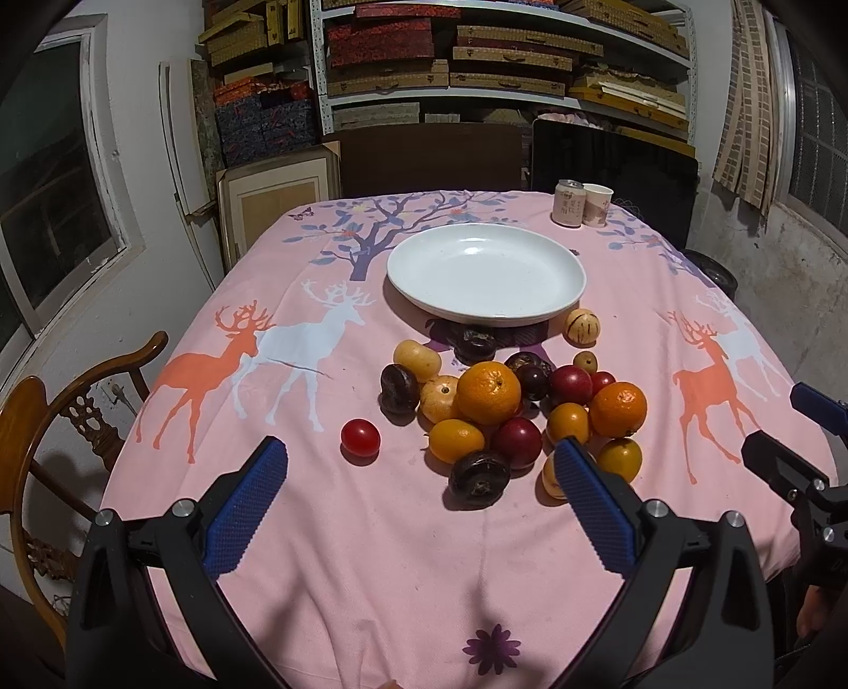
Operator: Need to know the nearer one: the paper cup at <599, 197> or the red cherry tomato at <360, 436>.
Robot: red cherry tomato
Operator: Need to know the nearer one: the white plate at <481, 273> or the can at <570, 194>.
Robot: white plate
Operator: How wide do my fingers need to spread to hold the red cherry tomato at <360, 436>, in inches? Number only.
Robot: 1
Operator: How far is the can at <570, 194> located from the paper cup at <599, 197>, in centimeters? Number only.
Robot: 7
